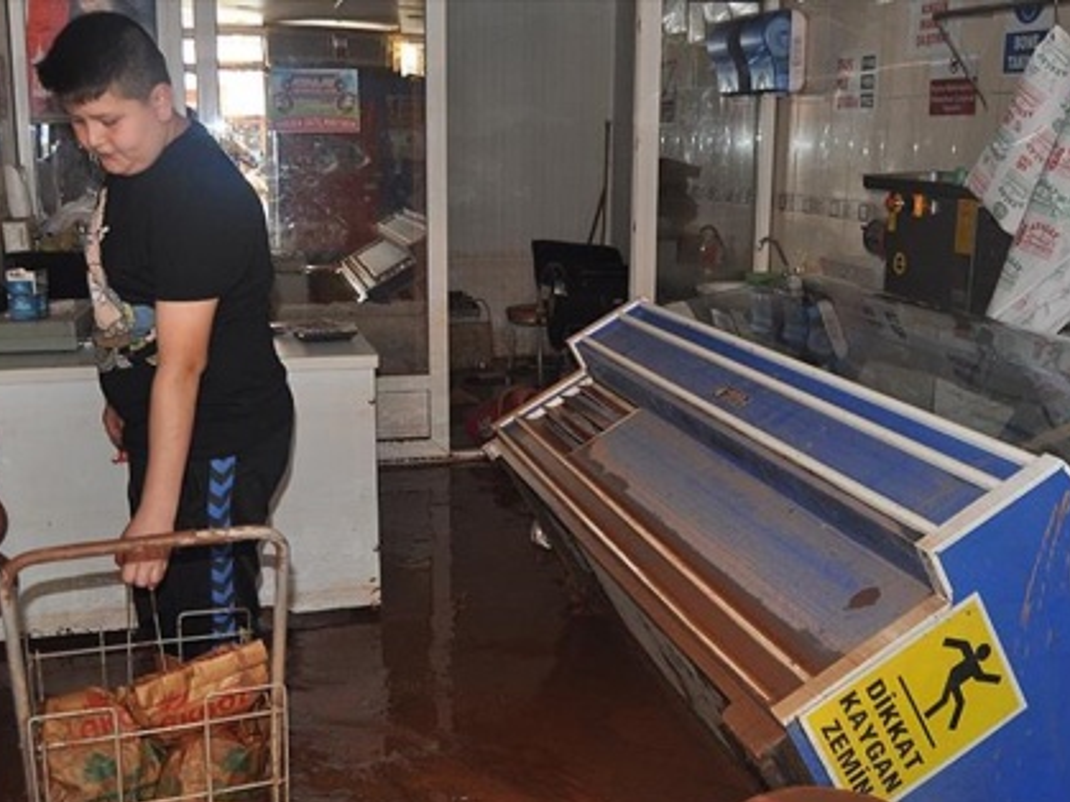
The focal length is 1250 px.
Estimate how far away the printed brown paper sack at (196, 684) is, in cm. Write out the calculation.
Edge pixels: (124, 705), (270, 670)
True size ≈ 24.2 cm
Size in the image = √((270 − 124)² + (705 − 670)²) = 150 px
Depth = focal length × true size / size in the image = 1250 × 24.2 / 150 = 201.7 cm
